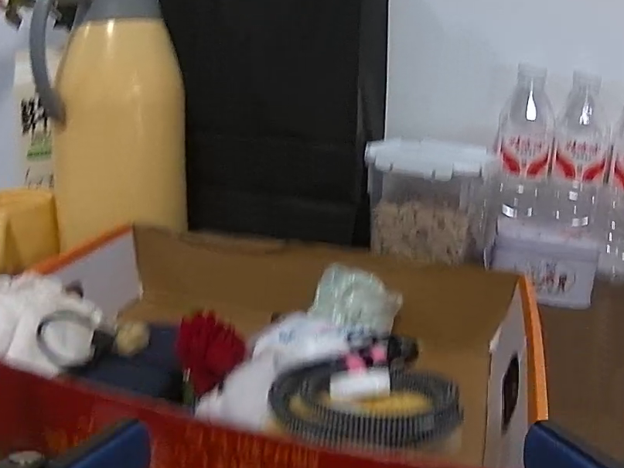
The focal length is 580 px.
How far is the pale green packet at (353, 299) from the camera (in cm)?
40.9
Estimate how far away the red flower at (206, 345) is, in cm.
36.0
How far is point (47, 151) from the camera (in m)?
0.61
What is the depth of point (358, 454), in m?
0.22
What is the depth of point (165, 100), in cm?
51.5
